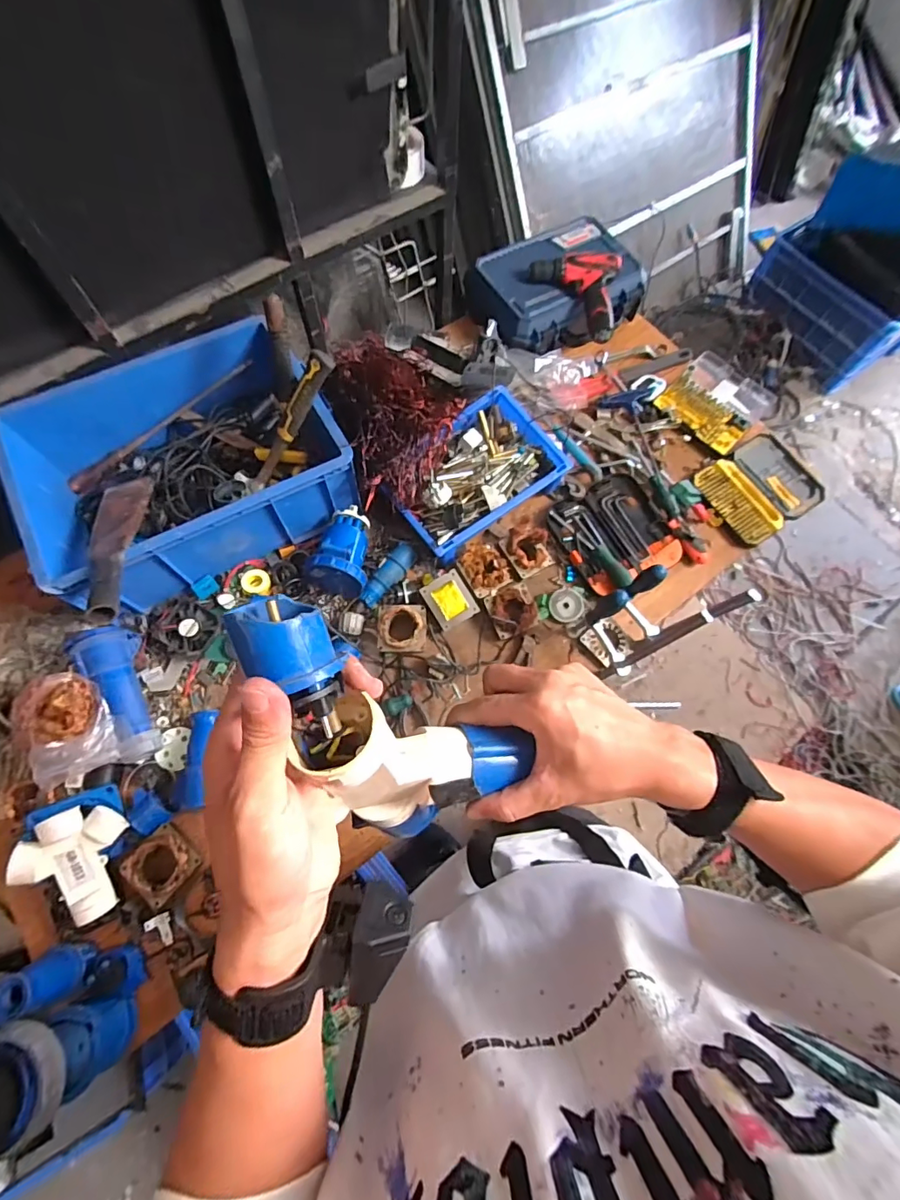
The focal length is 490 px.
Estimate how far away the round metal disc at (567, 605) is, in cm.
90.3
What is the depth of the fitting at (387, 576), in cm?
88.1
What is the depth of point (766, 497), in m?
0.990
